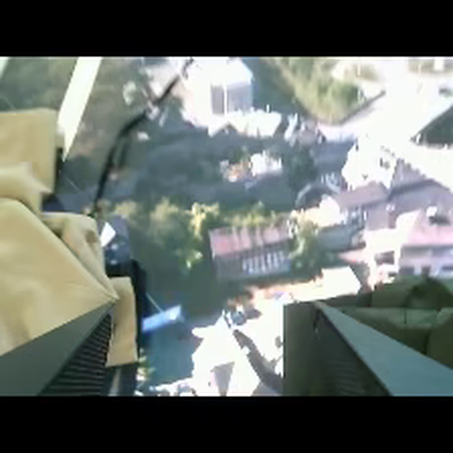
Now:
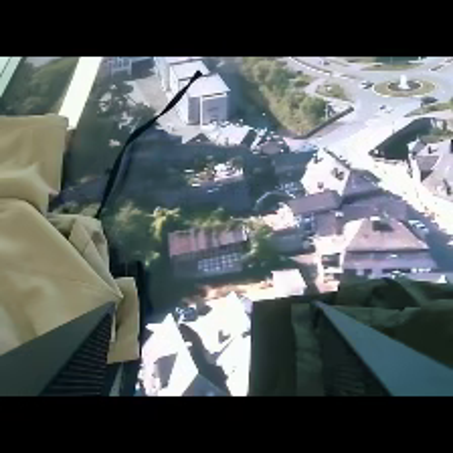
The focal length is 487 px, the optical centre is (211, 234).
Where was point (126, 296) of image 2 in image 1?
[122, 297]
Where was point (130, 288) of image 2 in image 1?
[126, 289]
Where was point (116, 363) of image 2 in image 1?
[114, 366]
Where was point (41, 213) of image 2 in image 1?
[34, 212]
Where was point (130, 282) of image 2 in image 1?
[126, 282]
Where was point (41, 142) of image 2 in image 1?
[34, 140]
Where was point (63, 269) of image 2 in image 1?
[56, 271]
